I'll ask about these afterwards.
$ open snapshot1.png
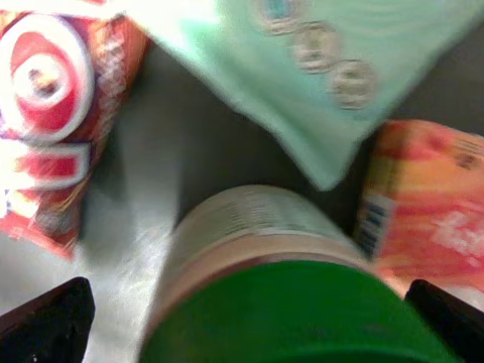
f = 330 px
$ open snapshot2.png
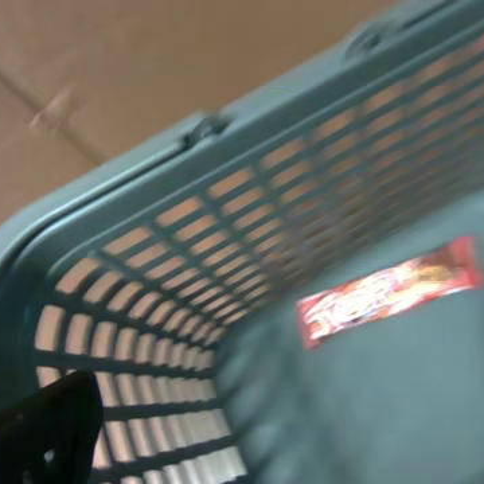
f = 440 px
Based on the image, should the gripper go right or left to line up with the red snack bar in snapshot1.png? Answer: left
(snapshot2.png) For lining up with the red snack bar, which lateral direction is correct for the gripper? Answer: right
